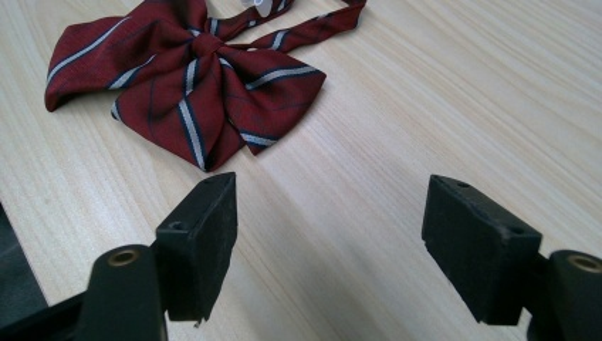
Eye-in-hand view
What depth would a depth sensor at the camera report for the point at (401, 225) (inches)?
5.6
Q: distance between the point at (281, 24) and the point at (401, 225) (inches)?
5.5
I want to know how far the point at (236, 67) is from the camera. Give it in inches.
6.5
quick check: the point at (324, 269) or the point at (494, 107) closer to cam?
point at (324, 269)
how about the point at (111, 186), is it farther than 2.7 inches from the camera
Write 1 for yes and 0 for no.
1
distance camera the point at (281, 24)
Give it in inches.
7.6
